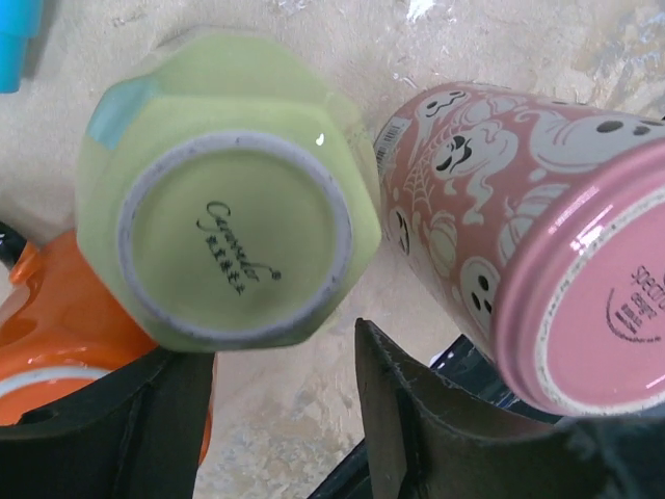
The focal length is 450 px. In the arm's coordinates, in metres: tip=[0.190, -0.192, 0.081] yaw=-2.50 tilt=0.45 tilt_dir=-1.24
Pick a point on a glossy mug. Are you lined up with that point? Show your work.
Glossy mug: pixel (562, 207)
Where the gripper would land: (268, 242)
Gap right in the picture: about 0.062 m
Gap up in the picture: about 0.051 m
Picture right, in the arm's axes = (cos(yaw), sin(yaw)) = (cos(-2.50), sin(-2.50)) = (-0.801, -0.598)
Picture up, in the arm's axes = (-sin(yaw), cos(yaw)) = (0.598, -0.801)
Move = gap right * picture right + gap up * picture up = 0.062 * (-0.801, -0.598) + 0.051 * (0.598, -0.801) = (-0.019, -0.078) m
Target = tip + move = (0.190, -0.192) + (-0.019, -0.078) = (0.171, -0.270) m
Distance to move = sqrt((-0.019)^2 + (-0.078)^2) = 0.080 m
Lined up (within 0.02 m)? 0.080 >= 0.02, so no
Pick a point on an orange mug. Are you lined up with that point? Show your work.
Orange mug: pixel (60, 337)
Where the gripper would land: (268, 242)
Gap right in the picture: about -0.064 m
Gap up in the picture: about 0.010 m (as if seen from straight overhead; perspective puts the point's pixel below the landing spot)
Picture right, in the arm's axes = (cos(yaw), sin(yaw)) = (cos(-2.50), sin(-2.50)) = (-0.801, -0.598)
Picture up, in the arm's axes = (-sin(yaw), cos(yaw)) = (0.598, -0.801)
Move = gap right * picture right + gap up * picture up = -0.064 * (-0.801, -0.598) + 0.010 * (0.598, -0.801) = (0.057, 0.030) m
Target = tip + move = (0.190, -0.192) + (0.057, 0.030) = (0.247, -0.162) m
Distance to move = sqrt(0.057^2 + 0.030^2) = 0.064 m
Lined up (within 0.02 m)? 0.064 >= 0.02, so no
